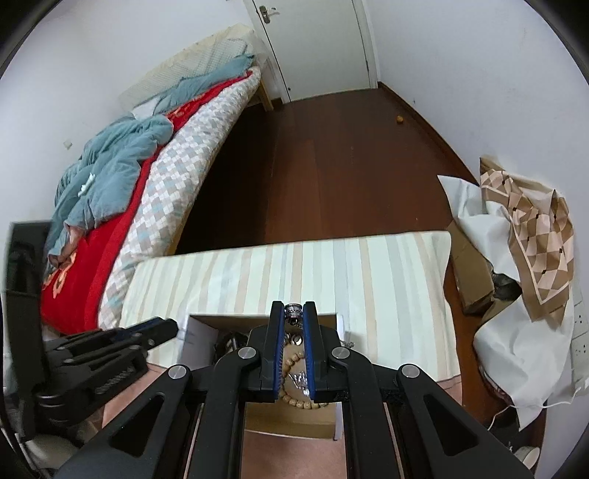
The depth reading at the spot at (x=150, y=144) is 0.64 m.
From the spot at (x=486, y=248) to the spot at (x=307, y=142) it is 1.20 m.
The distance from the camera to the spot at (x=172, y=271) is 0.40 m.
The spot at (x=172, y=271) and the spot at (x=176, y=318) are 0.11 m apart.
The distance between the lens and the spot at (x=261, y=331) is 0.09 m.
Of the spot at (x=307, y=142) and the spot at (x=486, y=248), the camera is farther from the spot at (x=307, y=142).
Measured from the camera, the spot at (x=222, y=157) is 1.52 m away.
